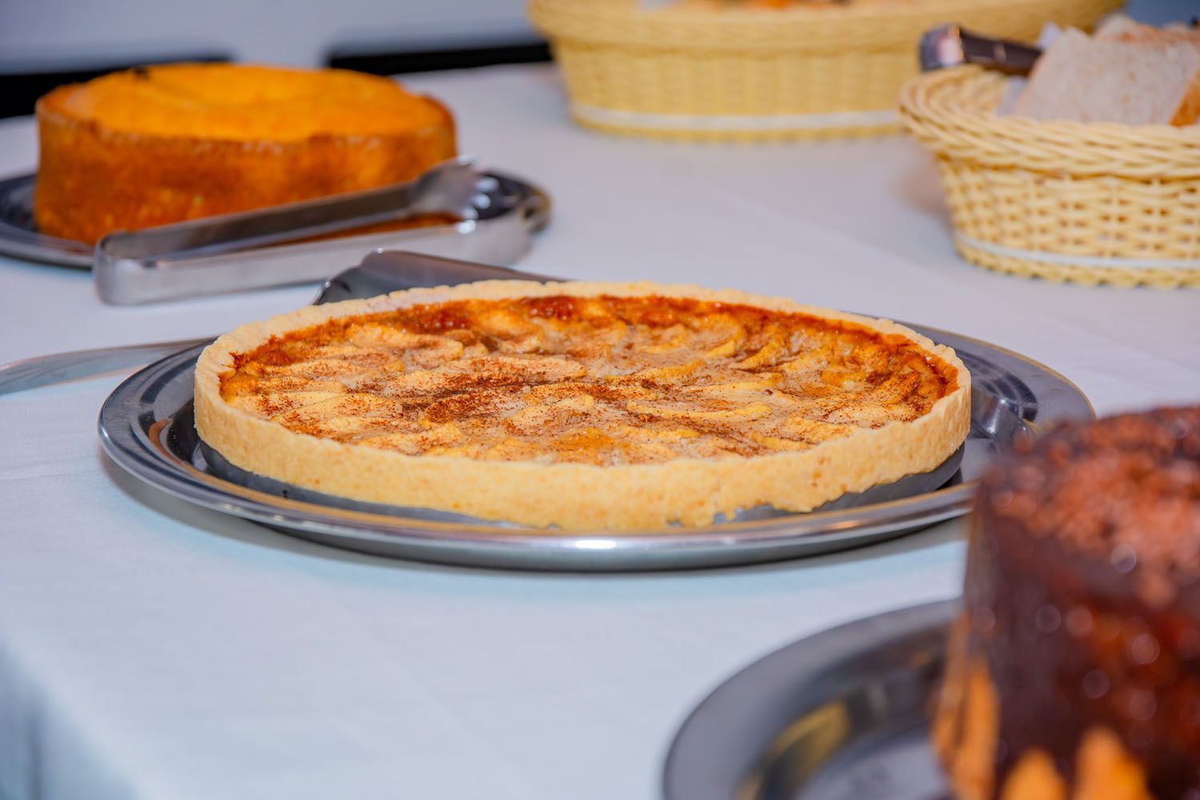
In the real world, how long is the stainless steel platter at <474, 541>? ~12.8 inches.
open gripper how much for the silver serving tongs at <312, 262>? ~1.5 inches.
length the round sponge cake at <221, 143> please ~8.5 inches.
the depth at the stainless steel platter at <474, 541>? ~28.8 inches.
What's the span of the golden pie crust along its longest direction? ~11.3 inches.
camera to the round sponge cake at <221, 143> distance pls ~45.7 inches.
